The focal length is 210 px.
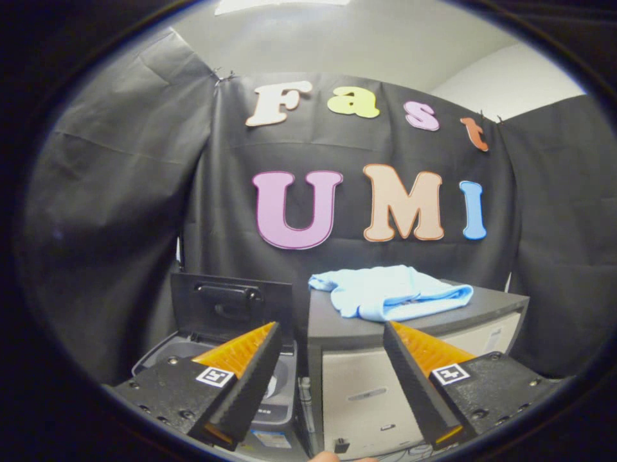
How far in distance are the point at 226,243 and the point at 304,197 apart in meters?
0.33

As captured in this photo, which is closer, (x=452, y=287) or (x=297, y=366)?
(x=452, y=287)

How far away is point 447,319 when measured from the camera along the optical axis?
195 millimetres

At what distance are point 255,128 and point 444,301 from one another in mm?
852

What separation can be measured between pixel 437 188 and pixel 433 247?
0.27 meters

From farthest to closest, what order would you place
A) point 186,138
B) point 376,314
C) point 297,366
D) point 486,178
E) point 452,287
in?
1. point 486,178
2. point 186,138
3. point 297,366
4. point 452,287
5. point 376,314

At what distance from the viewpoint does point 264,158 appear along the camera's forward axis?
711mm

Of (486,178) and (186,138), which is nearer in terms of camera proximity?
(186,138)

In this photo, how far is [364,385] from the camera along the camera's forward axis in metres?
0.19

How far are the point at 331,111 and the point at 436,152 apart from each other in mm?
488

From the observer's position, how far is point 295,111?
0.73 meters

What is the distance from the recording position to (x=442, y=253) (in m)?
0.68

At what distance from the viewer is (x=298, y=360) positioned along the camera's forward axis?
1.406 ft

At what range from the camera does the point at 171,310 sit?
0.54 metres

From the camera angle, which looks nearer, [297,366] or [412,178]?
[297,366]

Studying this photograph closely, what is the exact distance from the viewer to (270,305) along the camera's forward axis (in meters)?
0.47

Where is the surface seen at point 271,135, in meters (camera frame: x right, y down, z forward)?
(-0.150, -0.411, 0.713)

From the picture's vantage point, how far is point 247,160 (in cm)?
71.2

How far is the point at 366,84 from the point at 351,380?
1229mm

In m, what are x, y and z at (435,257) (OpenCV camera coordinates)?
(0.468, 0.112, 0.674)

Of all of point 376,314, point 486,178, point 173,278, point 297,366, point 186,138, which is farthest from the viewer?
point 486,178

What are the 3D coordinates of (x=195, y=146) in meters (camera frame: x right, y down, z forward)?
(-0.428, -0.356, 0.639)

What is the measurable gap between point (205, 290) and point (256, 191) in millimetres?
418
